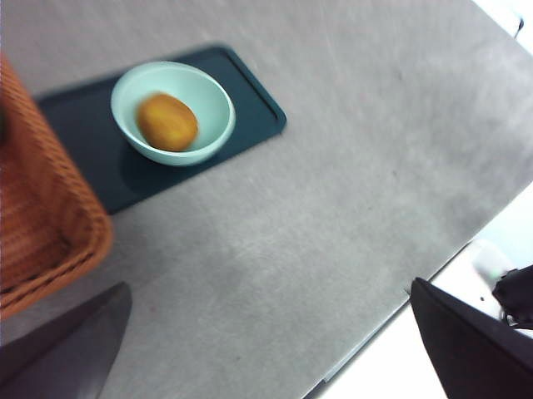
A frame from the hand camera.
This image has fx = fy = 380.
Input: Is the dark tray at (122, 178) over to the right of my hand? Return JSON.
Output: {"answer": false}
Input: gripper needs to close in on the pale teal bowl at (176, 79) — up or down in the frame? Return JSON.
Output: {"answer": "up"}
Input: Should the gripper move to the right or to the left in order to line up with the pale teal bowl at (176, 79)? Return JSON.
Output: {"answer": "left"}
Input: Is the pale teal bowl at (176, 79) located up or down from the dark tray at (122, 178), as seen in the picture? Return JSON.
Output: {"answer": "up"}
